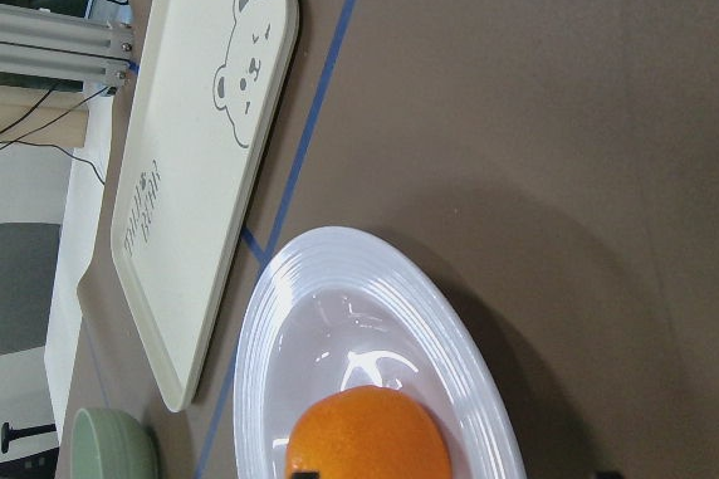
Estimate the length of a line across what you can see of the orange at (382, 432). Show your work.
Actual size ≈ 5.8 cm
Edge pixels: (292, 432), (439, 432)
Apparent size = 439 - 292 = 147 px
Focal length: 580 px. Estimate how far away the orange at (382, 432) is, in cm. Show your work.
Depth = focal length * actual size / apparent size = 580 * 5.8 / 147 = 22.9 cm
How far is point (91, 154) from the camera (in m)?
1.234
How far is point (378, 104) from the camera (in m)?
0.300
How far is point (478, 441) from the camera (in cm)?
18.7
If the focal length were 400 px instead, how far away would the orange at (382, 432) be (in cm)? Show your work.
Depth = focal length * actual size / apparent size = 400 * 5.8 / 147 = 15.8 cm
